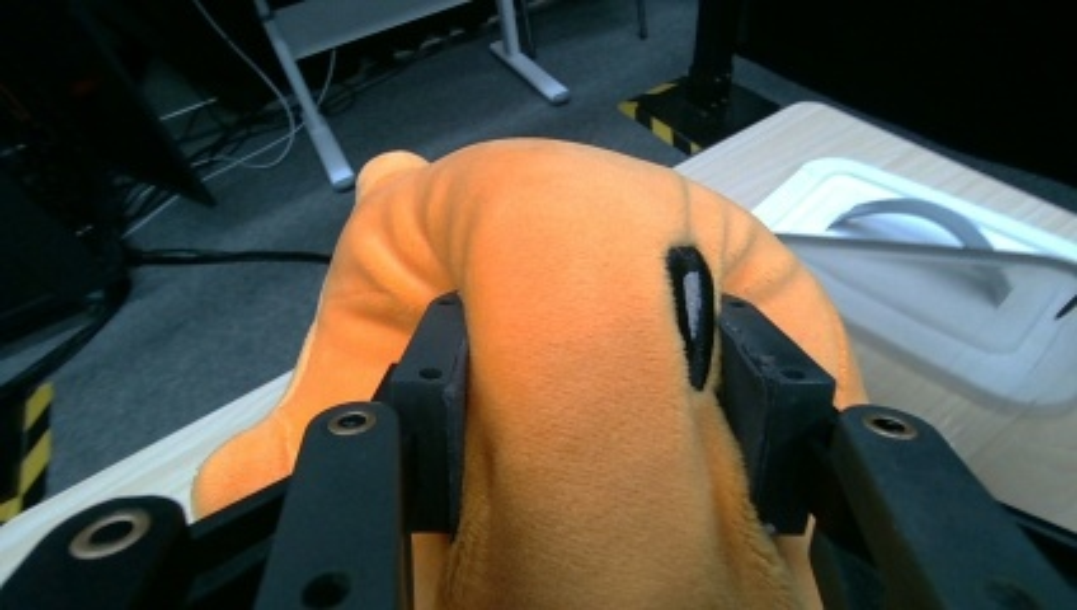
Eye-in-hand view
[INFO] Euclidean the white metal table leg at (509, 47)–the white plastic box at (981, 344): 1.916 m
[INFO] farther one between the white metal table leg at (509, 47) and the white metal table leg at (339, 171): The white metal table leg at (509, 47)
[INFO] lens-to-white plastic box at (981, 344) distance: 0.374 m
